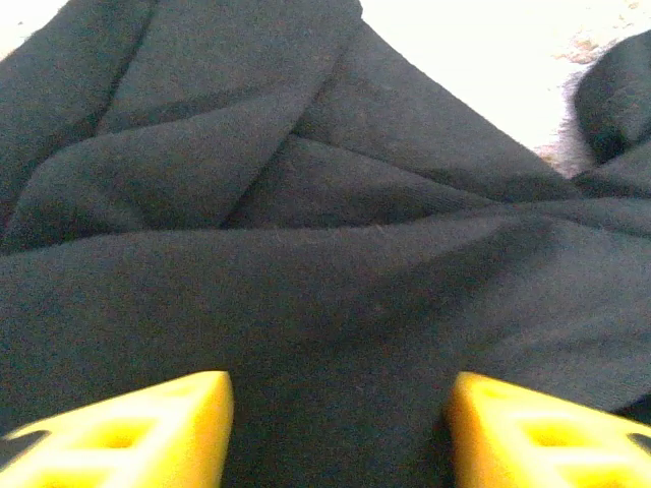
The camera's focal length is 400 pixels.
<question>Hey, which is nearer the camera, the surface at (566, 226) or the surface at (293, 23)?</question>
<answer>the surface at (566, 226)</answer>
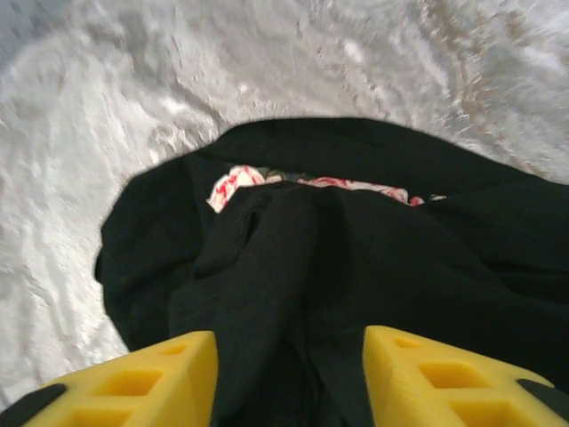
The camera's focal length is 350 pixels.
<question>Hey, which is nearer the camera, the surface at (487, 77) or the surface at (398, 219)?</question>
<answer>the surface at (398, 219)</answer>
